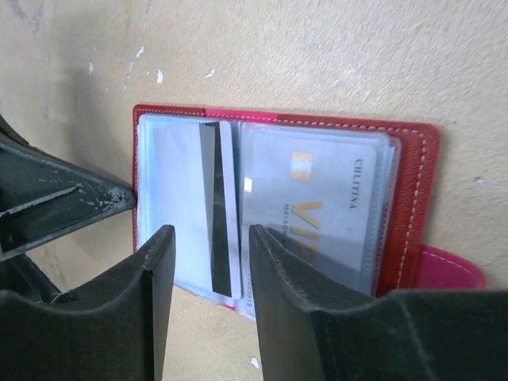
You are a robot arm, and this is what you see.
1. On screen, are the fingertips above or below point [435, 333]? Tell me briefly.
In the picture, the fingertips are above point [435, 333].
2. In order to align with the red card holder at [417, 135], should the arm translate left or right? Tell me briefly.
The answer is right.
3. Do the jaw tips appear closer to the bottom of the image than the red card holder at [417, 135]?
Yes.
